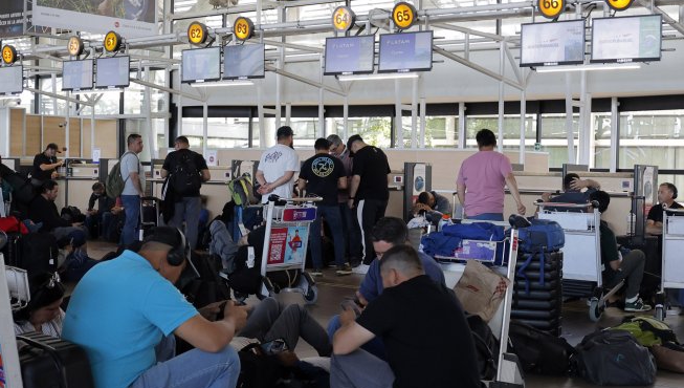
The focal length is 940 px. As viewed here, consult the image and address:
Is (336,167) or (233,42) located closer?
(336,167)

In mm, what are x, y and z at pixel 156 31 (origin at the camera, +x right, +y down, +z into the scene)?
(-3063, -2677, 15785)

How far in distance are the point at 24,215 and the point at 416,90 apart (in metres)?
8.14

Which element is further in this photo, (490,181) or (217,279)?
(490,181)

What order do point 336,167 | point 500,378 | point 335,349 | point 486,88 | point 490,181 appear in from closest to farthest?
point 335,349 < point 500,378 < point 490,181 < point 336,167 < point 486,88

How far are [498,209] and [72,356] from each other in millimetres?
5724

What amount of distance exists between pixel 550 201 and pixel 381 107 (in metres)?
13.1

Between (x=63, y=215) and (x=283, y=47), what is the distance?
565 cm

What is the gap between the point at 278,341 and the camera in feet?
15.5

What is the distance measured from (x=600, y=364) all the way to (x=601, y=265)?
96.9 inches

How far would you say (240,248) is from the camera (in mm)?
8759

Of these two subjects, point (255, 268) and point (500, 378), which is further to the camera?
point (255, 268)

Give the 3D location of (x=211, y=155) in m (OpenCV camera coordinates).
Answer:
(-2.41, -0.70, 17.51)

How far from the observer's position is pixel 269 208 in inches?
331

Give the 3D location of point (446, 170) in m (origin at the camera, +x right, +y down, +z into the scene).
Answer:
(1.62, -0.37, 14.52)

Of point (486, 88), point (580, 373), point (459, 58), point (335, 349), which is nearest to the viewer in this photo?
point (335, 349)

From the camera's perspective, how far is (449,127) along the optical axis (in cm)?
2002

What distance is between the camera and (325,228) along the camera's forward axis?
11.7 metres

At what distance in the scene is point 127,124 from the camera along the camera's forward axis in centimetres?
2353

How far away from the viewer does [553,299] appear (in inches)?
250

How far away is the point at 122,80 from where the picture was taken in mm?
17194

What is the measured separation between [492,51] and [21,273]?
1581 centimetres

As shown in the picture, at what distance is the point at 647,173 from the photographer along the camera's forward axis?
949cm
